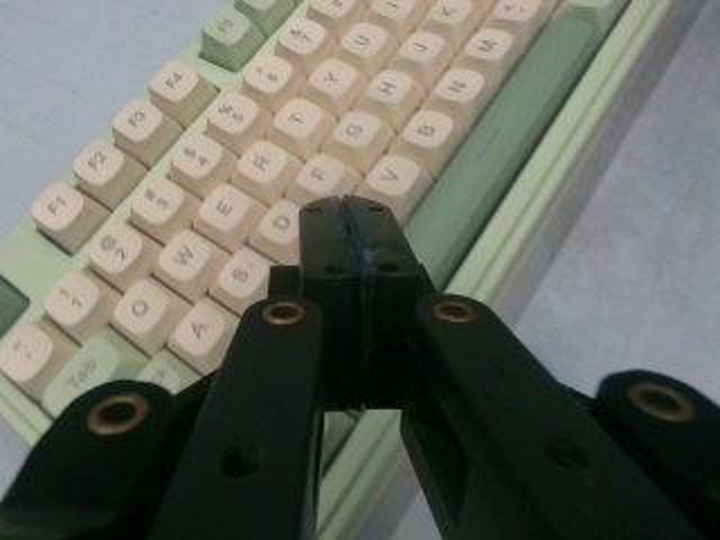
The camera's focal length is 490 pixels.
* **d_depth(point (385, 52), point (426, 293)):** 10.3 cm
* **keyboard (x, y):** (210, 169)
* **point (307, 401) distance from lens:** 6.0 cm
